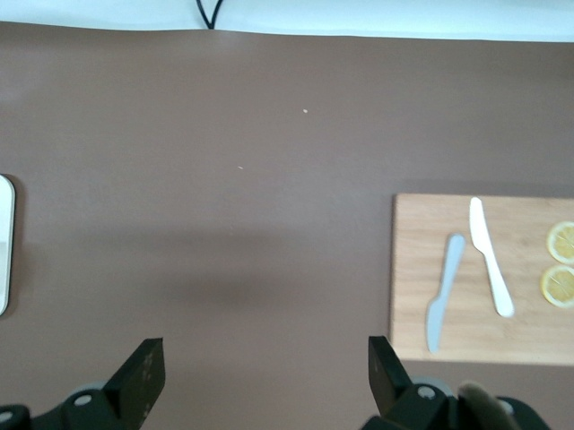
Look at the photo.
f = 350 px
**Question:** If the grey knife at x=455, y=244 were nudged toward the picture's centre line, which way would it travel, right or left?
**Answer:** Left

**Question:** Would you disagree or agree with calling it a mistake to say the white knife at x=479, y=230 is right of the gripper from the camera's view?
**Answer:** Disagree

